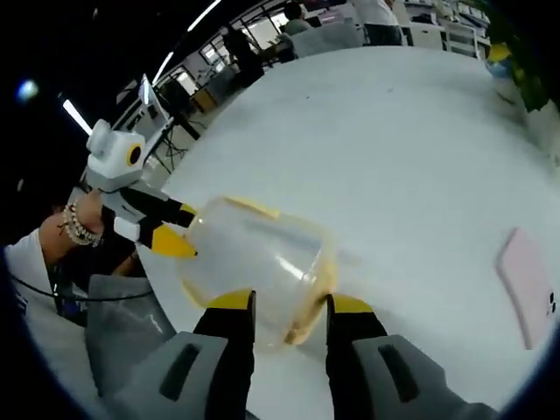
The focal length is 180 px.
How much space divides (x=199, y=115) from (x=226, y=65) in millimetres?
1685

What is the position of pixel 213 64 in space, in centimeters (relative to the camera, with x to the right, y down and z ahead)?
(-211.5, -428.7, 373.7)

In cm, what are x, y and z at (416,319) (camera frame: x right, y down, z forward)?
(11.9, 9.9, 11.9)

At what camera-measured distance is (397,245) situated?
0.542 ft

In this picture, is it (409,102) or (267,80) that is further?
(267,80)

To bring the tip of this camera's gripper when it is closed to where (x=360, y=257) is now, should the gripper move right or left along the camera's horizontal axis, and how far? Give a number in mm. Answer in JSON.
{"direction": "right", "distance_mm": 65}

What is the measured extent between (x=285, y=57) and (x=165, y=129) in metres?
3.85

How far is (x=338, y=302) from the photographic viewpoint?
0.09 m

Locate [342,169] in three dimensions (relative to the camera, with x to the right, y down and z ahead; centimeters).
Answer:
(7.7, -6.1, 24.8)

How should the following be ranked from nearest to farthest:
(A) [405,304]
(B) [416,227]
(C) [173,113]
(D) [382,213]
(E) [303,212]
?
(A) [405,304] → (B) [416,227] → (D) [382,213] → (E) [303,212] → (C) [173,113]

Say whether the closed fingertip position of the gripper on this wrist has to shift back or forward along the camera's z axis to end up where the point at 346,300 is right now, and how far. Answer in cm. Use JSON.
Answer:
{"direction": "back", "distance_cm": 3.4}

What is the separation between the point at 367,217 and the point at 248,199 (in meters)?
0.19

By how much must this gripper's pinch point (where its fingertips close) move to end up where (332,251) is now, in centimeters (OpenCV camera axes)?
(3.7, -1.3, 6.8)

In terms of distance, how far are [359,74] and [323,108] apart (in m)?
0.21

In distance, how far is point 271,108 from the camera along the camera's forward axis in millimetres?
481

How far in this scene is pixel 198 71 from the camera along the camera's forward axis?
3755 millimetres

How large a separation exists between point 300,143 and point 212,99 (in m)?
5.19

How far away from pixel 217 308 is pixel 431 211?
218 mm

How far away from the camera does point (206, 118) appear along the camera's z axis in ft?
12.78

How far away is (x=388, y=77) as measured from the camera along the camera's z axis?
0.33 m

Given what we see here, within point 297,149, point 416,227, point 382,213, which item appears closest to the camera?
point 416,227

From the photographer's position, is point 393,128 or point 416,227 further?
point 393,128

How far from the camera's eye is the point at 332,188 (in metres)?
0.24

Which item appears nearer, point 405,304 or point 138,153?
point 405,304

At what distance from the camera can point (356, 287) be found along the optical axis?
0.17 meters

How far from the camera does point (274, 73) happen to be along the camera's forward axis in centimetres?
77.5

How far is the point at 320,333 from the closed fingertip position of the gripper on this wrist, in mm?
74
